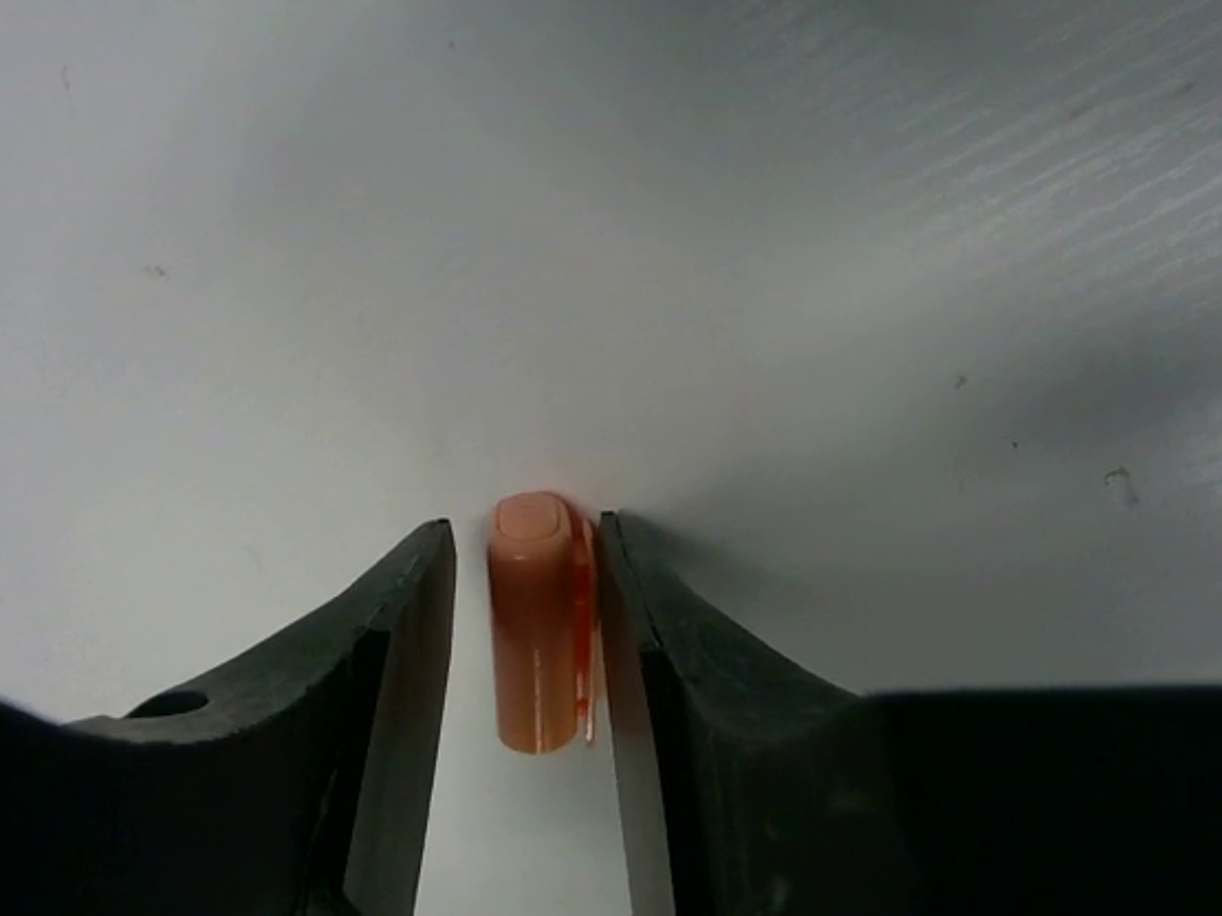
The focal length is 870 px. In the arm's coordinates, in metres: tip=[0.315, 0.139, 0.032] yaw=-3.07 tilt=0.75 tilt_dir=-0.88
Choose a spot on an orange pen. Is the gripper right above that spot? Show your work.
Orange pen: at (540, 536)
Where the gripper would land: (526, 539)
Gap right in the image ≈ 0.004 m
Gap up in the image ≈ 0.003 m
Image right, in the arm's axes = (cos(yaw), sin(yaw)) = (cos(-3.07), sin(-3.07)) = (-0.997, -0.072)
Image up, in the arm's axes = (-sin(yaw), cos(yaw)) = (0.072, -0.997)
Move = gap right * image right + gap up * image up = 0.004 * (-0.997, -0.072) + 0.003 * (0.072, -0.997) = (-0.004, -0.003) m
Target = tip + move = (0.315, 0.139) + (-0.004, -0.003) = (0.311, 0.136) m
Distance to move = sqrt((-0.004)^2 + (-0.003)^2) = 0.005 m
Lined up (within 0.02 m)? 0.005 < 0.02, so yes
